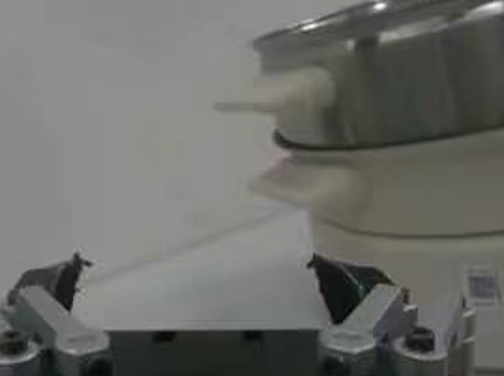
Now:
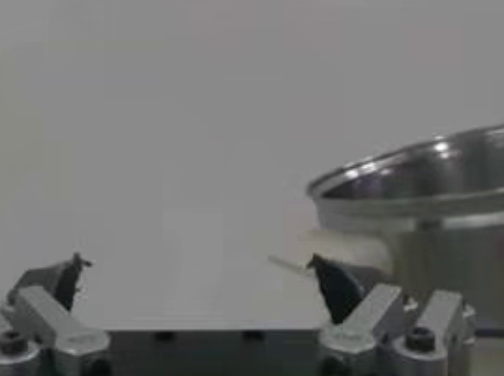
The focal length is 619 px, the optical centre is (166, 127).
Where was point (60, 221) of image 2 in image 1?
[3, 116]
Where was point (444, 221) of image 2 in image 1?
[380, 36]
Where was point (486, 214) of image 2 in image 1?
[417, 23]
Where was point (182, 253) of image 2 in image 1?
[128, 140]
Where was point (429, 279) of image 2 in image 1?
[366, 96]
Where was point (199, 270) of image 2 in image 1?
[146, 156]
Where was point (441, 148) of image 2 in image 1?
[374, 9]
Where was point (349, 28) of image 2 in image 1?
out of view
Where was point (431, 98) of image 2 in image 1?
out of view
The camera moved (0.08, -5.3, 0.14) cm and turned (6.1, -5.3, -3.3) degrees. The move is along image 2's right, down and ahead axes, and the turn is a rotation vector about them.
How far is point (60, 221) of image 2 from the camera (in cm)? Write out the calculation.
In image 1: (3, 116)
Lens distortion: small
Without the rotation = (3, 116) rotated by (-6.1, 5.3, 3.3) degrees = (62, 174)
Shift in y = 174 - 221 = -47 px
Pixels from centre = 174 - 127 = 47 px
Depth = (focal length * move down - pixels from centre * move ahead) / shift = (619 * (-5.3) - 47 * 0.14) / (-47) = (-3280.7 - 6.58) / (-47) = -3287.28 / (-47) = 69.9 cm
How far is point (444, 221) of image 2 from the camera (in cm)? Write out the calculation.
In image 1: (380, 36)
Lens distortion: small
Without the rotation = (380, 36) rotated by (-6.1, 5.3, 3.3) degrees = (447, 115)
Shift in y = 115 - 221 = -106 px
Pixels from centre = 115 - 127 = -12 px
Depth = (focal length * move down - pixels from centre * move ahead) / shift = (619 * (-5.3) - (-12) * 0.14) / (-106) = (-3280.7 - (-1.68)) / (-106) = -3279.02 / (-106) = 30.9 cm
